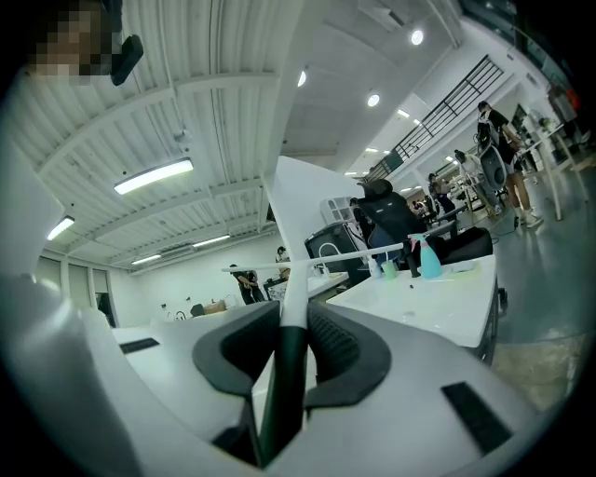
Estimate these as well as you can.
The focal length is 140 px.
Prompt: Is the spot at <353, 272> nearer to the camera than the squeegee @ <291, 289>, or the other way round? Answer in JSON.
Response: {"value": "squeegee @ <291, 289>"}

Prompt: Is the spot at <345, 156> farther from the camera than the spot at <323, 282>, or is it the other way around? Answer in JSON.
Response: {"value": "spot at <345, 156>"}

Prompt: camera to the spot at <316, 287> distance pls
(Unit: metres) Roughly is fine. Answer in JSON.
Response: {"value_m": 1.2}

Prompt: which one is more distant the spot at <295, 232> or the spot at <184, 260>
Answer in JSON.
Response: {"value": "spot at <184, 260>"}

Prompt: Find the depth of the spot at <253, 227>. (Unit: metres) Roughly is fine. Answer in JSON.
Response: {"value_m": 4.7}

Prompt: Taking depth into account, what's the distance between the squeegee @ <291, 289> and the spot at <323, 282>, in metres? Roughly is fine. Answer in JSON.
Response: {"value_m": 1.2}

